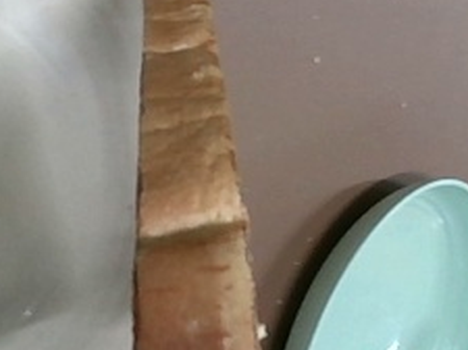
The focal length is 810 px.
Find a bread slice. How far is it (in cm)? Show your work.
Pixel: (194, 307)
Edge pixels: (136, 264), (248, 255)
Apparent size = √((248 − 136)² + (264 − 255)²) = 112 px
Physical size ≈ 1.7 cm
Depth = focal length × physical size / apparent size = 810 × 1.7 / 112 = 12.3 cm
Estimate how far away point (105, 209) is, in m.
0.277
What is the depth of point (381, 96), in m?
0.424
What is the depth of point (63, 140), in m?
0.258
